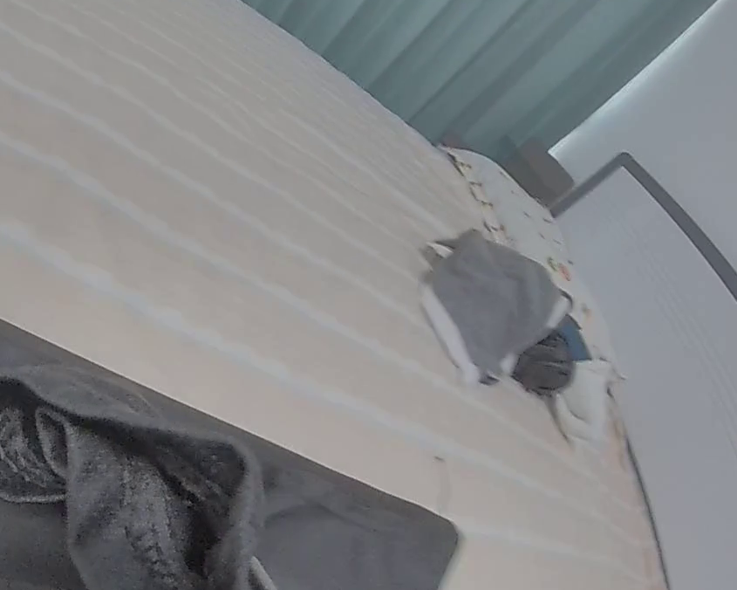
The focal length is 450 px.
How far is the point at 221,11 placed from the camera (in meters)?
0.829

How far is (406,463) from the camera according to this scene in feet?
1.233

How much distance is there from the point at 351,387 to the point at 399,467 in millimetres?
76

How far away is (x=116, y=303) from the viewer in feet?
0.786

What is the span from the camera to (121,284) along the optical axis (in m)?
0.251

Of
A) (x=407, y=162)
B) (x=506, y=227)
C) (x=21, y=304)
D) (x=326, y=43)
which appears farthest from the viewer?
(x=326, y=43)

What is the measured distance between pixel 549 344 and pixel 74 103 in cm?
67.0

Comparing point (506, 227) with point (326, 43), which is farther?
point (326, 43)

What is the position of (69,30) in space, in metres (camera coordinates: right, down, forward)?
(-0.294, -0.298, 0.375)

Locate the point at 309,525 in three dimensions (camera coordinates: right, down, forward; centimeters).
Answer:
(-2.8, 13.6, 25.2)

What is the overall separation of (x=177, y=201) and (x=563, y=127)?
1.849 metres

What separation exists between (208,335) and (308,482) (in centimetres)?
11.5

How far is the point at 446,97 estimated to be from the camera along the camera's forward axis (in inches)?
66.70

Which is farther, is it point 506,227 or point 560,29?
point 560,29

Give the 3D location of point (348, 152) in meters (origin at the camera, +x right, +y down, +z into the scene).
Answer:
(-0.025, -0.231, 0.741)

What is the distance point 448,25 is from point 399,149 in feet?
2.570

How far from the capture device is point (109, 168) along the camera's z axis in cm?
30.0

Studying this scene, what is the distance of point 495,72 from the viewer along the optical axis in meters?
1.644

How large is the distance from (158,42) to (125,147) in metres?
0.283

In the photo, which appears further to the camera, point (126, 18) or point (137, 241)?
point (126, 18)

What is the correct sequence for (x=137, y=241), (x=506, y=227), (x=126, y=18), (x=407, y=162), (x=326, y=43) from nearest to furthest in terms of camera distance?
(x=137, y=241), (x=126, y=18), (x=407, y=162), (x=506, y=227), (x=326, y=43)

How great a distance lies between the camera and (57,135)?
0.909 feet

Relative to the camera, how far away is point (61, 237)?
232 millimetres
